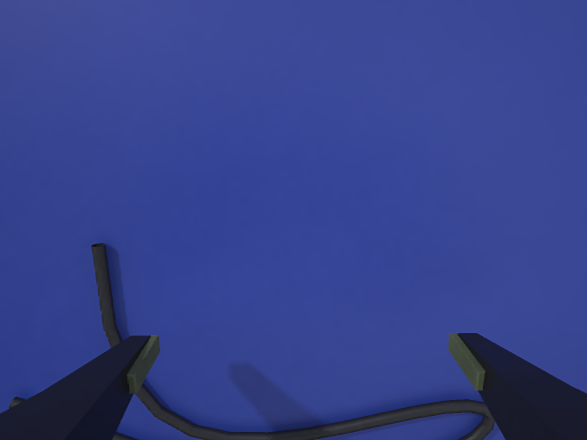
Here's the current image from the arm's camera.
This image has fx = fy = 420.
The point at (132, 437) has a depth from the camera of 177 mm.
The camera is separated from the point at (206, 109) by 146 mm.
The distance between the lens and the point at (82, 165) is 151 mm.
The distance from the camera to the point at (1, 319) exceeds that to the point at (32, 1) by 26 mm.
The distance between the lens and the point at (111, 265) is 160 mm.
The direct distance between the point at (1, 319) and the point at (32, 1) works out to 117 mm.
